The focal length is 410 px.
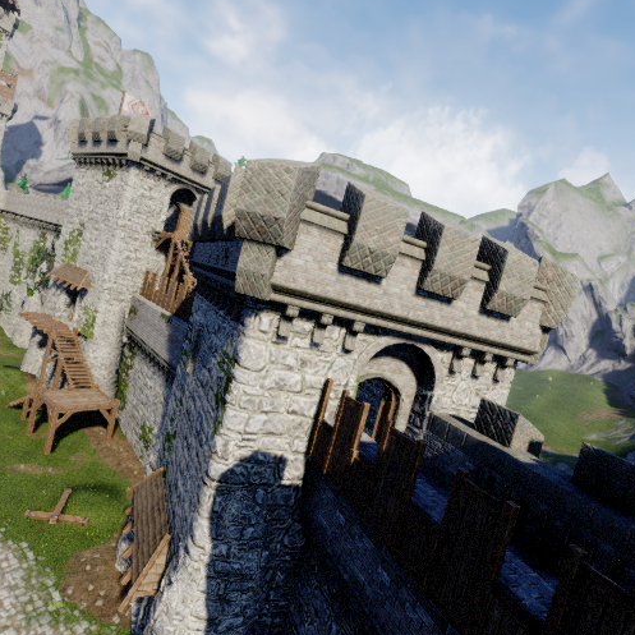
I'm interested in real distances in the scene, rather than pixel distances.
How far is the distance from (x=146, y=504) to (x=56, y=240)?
3813 centimetres

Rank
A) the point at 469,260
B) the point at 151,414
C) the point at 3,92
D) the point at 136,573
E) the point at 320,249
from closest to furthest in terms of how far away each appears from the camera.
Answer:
the point at 320,249 < the point at 469,260 < the point at 136,573 < the point at 151,414 < the point at 3,92

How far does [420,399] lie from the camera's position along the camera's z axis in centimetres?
1351

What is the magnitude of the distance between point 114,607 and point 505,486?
16221 mm

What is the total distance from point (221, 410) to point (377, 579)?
5321 millimetres

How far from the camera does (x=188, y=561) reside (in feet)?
35.9

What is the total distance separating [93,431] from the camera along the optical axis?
29.1 metres

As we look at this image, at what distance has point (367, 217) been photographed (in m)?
10.1

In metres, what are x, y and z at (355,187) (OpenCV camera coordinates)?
(0.97, -3.37, 10.54)

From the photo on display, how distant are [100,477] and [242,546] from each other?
1805 centimetres

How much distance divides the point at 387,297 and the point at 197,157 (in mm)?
27755

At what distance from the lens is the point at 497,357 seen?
46.1 ft

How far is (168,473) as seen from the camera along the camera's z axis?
51.6 ft

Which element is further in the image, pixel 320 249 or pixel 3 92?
pixel 3 92

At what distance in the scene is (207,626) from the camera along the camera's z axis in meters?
10.8

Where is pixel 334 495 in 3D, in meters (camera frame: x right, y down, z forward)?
(0.40, 4.46, 10.35)

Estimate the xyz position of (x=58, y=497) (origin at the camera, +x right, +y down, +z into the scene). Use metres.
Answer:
(-14.15, 9.80, 21.91)

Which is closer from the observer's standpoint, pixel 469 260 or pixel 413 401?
pixel 469 260

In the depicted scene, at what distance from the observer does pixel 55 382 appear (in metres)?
29.6

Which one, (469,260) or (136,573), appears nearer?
(469,260)

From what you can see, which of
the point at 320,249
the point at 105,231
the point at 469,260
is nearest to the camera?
the point at 320,249

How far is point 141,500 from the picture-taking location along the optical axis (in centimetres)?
1586

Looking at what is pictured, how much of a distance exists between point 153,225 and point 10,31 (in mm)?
79390
